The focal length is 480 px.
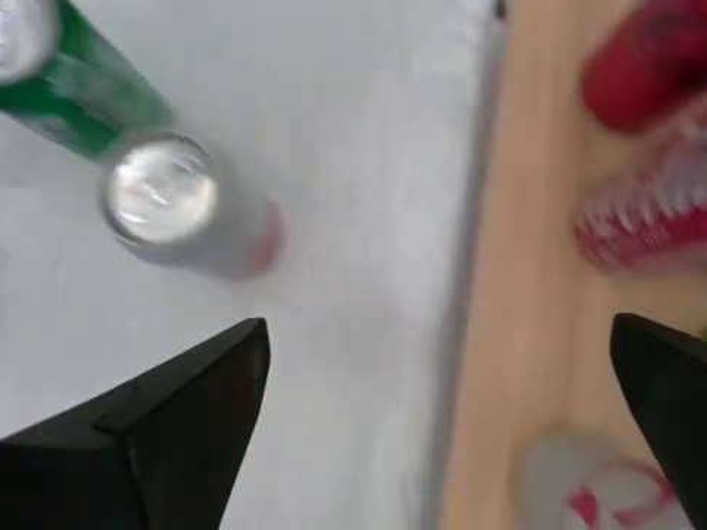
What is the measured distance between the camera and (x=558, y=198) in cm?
29.2

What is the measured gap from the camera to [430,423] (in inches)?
13.00

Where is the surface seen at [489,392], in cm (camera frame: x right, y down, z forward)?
(8.4, 7.8, 28.7)

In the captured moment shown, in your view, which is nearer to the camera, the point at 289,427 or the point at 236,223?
the point at 236,223

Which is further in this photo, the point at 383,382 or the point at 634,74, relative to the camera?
the point at 383,382

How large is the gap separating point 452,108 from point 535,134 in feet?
0.256

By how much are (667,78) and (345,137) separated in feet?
0.676

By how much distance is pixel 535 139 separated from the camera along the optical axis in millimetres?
293

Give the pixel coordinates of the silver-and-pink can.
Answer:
(167, 199)

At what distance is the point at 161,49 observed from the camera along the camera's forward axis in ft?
1.184

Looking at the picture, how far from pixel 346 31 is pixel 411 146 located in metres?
0.100

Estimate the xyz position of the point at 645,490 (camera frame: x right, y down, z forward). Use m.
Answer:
(0.119, 0.092, 0.183)

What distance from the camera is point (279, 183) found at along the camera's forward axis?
351 millimetres

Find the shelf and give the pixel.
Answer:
[529, 295]

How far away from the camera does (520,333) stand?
0.291m

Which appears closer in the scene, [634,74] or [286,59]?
[634,74]

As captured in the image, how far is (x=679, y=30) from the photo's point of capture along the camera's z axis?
0.665 feet

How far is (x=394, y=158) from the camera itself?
1.147ft

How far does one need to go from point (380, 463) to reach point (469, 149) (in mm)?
233
